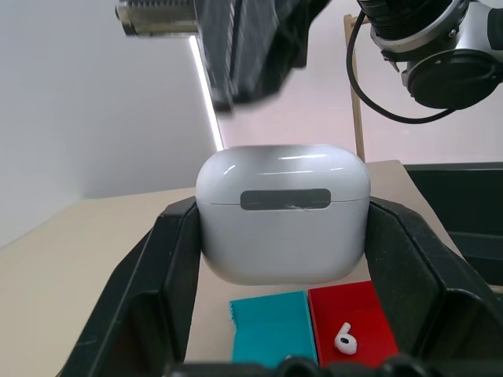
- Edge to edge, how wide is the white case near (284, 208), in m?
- 0.048 m or so.
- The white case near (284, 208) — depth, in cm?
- It's roughly 8.6 cm from the lens.
